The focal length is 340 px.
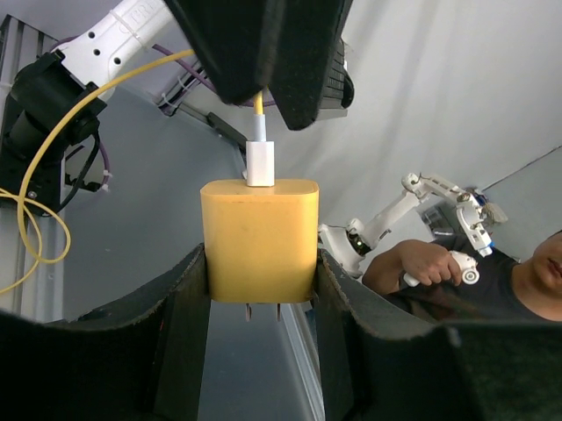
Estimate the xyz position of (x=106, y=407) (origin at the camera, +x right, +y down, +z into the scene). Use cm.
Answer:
(-3.1, 3.5, 6.1)

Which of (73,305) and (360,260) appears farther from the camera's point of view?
(360,260)

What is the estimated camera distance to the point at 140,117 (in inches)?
27.30

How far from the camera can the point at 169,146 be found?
715 mm

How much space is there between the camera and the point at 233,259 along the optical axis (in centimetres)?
12.0

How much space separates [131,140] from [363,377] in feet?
2.183

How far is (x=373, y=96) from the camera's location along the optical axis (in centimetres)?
114.5

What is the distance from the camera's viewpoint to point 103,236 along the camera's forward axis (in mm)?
480

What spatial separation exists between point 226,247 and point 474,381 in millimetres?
94

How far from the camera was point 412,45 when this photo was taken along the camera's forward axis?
101.1cm

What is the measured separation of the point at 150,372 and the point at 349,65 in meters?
1.070

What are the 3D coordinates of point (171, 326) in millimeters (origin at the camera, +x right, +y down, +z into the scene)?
(-27, 29, 86)

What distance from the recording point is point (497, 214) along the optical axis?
6.627ft

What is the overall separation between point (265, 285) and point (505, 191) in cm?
232.6

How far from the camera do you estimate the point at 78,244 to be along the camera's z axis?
1.461ft

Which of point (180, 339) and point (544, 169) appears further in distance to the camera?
point (544, 169)

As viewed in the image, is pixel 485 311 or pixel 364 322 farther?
pixel 485 311
